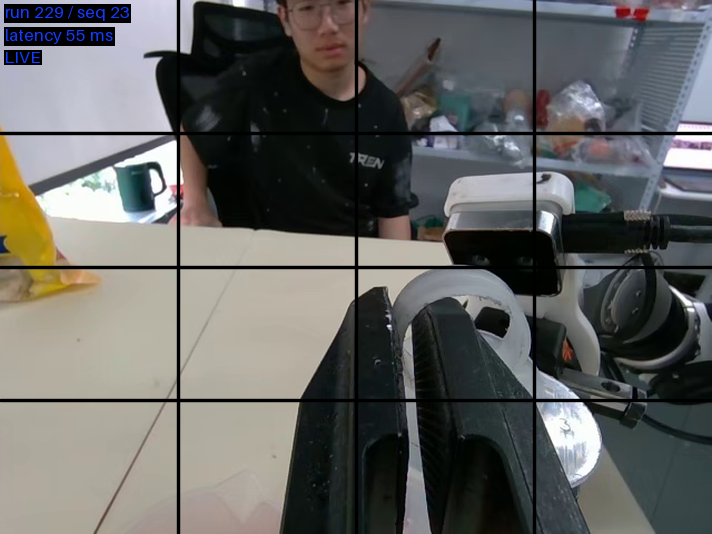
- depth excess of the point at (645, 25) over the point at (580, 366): 1263mm
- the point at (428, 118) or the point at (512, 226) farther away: The point at (428, 118)
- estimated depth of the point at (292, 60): 915mm
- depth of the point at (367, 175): 999mm
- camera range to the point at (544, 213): 158mm
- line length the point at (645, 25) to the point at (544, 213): 1807mm
